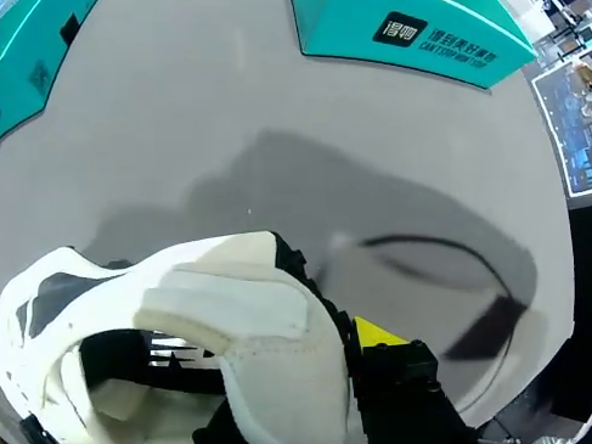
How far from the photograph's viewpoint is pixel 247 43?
0.274 metres

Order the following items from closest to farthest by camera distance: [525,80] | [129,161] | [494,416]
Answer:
1. [129,161]
2. [494,416]
3. [525,80]

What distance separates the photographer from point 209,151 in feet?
0.817

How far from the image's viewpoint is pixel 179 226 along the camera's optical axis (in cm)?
23.4

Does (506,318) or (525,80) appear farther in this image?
(525,80)

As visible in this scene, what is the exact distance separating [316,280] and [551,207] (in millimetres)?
529

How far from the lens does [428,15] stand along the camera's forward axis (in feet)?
0.645

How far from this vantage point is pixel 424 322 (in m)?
0.259

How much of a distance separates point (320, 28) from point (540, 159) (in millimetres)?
518

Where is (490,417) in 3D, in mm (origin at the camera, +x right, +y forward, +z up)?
(323, 253, -351)

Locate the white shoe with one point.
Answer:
(170,348)

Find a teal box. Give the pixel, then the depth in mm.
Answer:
[402, 18], 211 mm

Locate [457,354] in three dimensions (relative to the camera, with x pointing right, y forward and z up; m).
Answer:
(0.209, 0.260, -0.179)

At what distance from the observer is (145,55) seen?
24.9 centimetres

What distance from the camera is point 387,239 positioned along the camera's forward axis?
0.266 metres

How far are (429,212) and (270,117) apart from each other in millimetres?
216

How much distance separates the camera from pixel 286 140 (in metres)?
0.264

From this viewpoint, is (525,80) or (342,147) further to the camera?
(525,80)

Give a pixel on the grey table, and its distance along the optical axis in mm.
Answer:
(306, 128), 269 mm

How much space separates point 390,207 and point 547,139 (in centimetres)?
54.9
